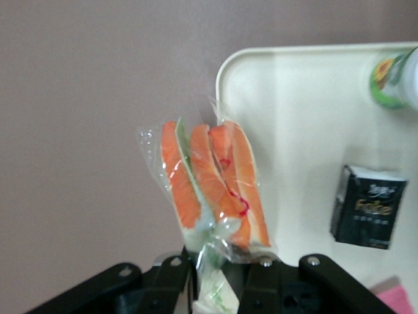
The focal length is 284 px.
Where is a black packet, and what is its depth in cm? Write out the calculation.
Location: (368, 206)
Edges: (358, 245), (376, 170)
Span in pixels = √((376 - 358)² + (245 - 170)²) = 77 px
Real span ≈ 7.3 cm
Depth = focal length · real span / span in pixels = 284 · 7.3 / 77 = 26.9 cm
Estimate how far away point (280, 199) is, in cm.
29.0
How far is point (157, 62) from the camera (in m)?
0.279
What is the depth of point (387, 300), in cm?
28.4
